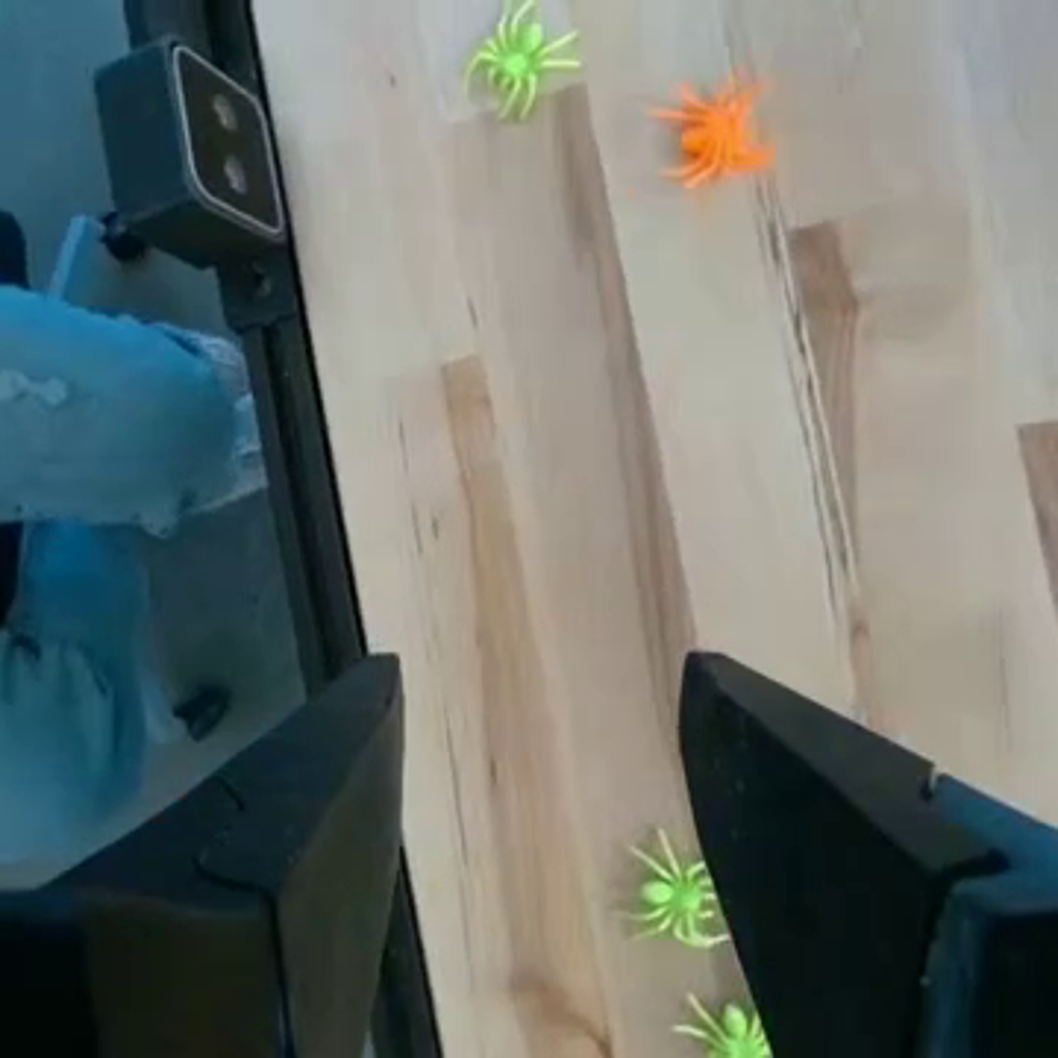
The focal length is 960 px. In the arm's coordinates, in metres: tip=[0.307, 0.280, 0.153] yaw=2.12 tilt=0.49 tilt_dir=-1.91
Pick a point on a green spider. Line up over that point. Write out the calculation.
Green spider: pixel (677, 891)
Spot straight below the gripper: (690, 606)
Error right in the picture ≈ -0.003 m
Error up in the picture ≈ -0.079 m
Picture right, in the arm's axes = (cos(yaw), sin(yaw)) = (cos(2.12), sin(2.12)) = (-0.522, 0.853)
Picture up, in the arm's axes = (-sin(yaw), cos(yaw)) = (-0.853, -0.522)
Move = error right × picture right + error up × picture up = -0.003 × (-0.522, 0.853) + (-0.079) × (-0.853, -0.522) = (0.069, 0.039) m
New position = tip + move = (0.307, 0.280) + (0.069, 0.039) = (0.376, 0.319) m
Length of the move = √(0.069² + 0.039²) = 0.079 m
Lined up before moving (within 0.02 m)? 0.079 ≥ 0.02, so no
